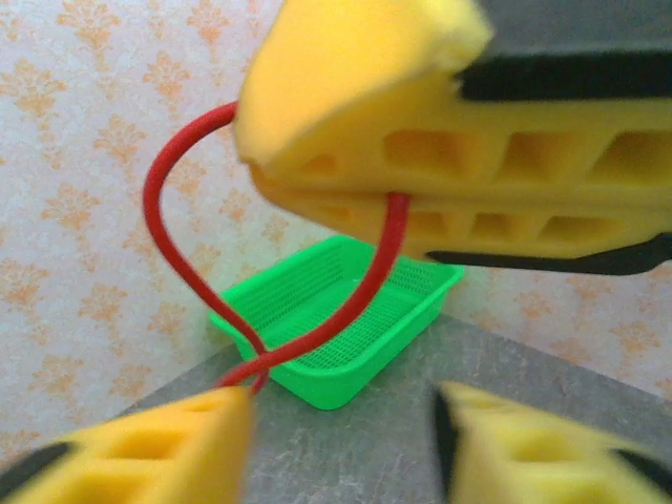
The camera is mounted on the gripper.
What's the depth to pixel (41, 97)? Depth: 40.8 cm.
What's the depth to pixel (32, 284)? Depth: 44.3 cm.
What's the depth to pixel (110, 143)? Depth: 46.7 cm.
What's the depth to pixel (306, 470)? Depth: 46.4 cm.
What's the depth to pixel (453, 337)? Depth: 66.6 cm.
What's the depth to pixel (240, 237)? Depth: 64.3 cm.
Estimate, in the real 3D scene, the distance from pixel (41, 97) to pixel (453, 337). It's about 62.3 cm.
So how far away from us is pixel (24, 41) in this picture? Close to 38.7 cm.
